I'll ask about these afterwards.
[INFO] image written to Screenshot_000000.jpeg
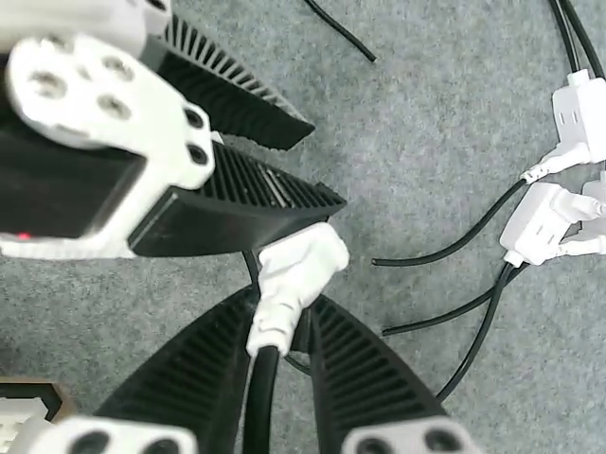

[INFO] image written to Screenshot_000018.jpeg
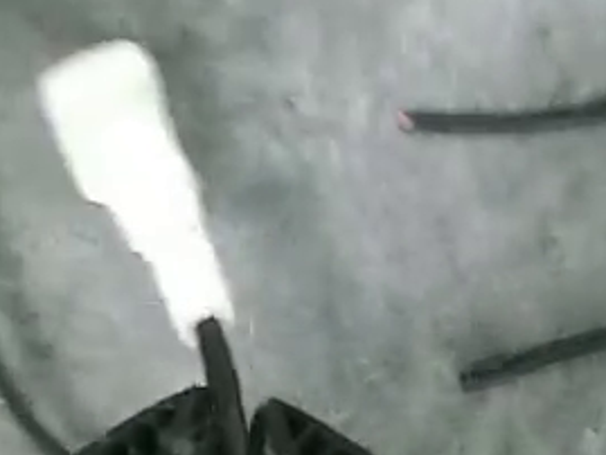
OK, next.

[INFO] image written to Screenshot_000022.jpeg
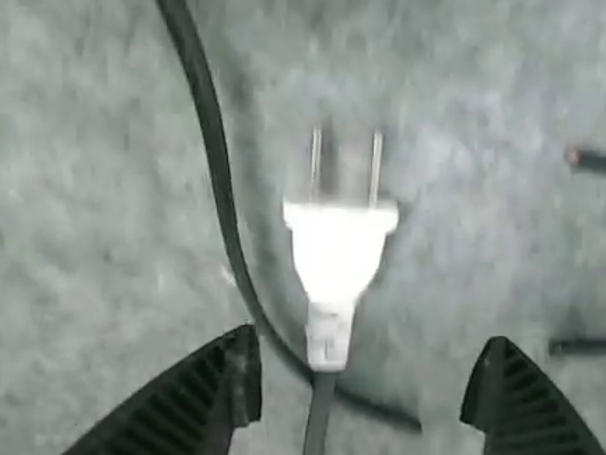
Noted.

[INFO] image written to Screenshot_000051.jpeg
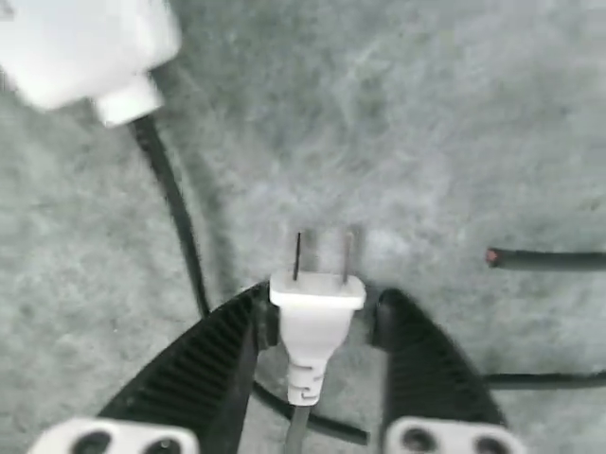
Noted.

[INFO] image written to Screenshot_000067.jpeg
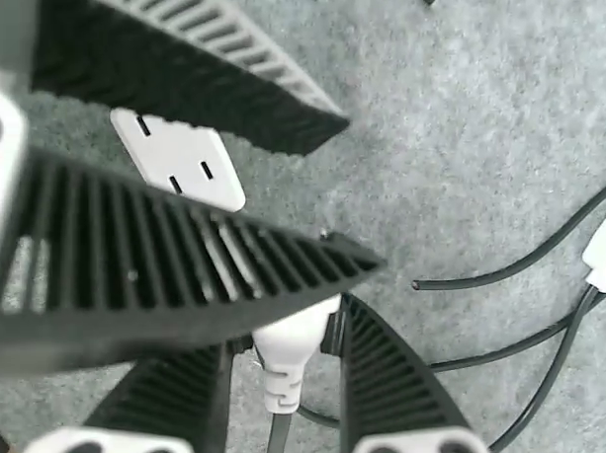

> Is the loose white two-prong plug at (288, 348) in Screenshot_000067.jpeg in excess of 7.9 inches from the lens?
nope
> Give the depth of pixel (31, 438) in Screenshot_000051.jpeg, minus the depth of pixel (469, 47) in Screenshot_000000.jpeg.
-4.5 inches
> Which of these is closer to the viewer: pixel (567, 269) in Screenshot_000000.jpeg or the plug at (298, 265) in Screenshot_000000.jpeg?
the plug at (298, 265) in Screenshot_000000.jpeg
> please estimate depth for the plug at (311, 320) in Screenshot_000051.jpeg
4.6 inches
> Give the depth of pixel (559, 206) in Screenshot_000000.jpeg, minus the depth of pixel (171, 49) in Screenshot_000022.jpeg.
5.5 inches
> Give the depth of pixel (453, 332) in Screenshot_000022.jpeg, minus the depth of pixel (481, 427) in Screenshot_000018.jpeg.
-1.2 inches
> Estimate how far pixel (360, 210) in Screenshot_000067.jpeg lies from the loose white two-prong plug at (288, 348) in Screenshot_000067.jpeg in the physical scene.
4.0 inches
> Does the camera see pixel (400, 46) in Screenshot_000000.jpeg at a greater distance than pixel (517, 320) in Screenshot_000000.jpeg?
nope
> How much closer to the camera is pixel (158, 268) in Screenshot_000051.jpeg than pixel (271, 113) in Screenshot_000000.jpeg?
1.2 inches
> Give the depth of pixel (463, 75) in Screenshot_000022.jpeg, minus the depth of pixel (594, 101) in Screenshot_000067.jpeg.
-3.3 inches
